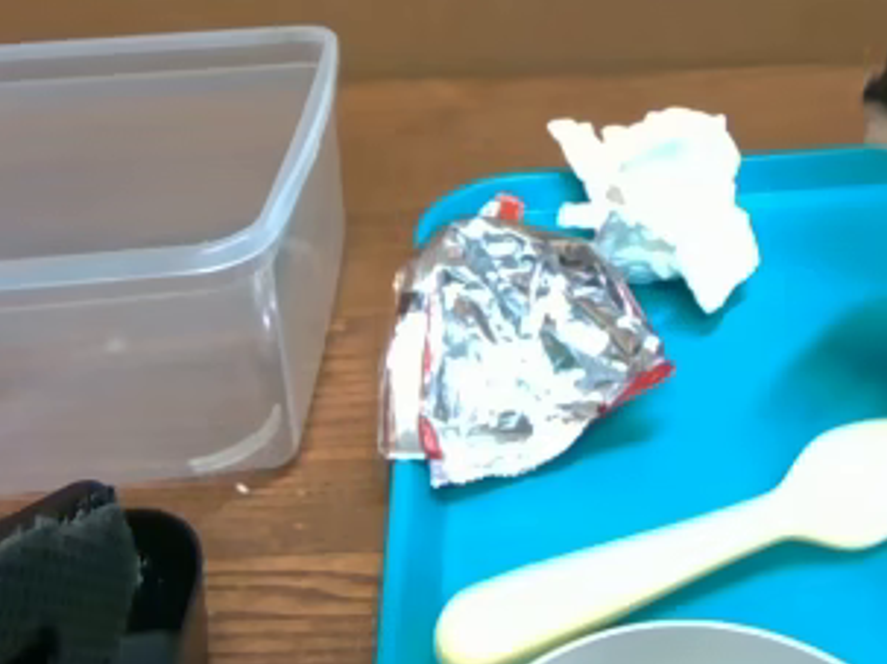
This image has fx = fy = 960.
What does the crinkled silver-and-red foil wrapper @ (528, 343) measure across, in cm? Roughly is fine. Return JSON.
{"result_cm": 9}
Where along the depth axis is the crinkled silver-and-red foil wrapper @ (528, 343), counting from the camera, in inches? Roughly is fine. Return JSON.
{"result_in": 13}
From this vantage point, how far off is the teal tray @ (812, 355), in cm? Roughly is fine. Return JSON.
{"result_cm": 37}
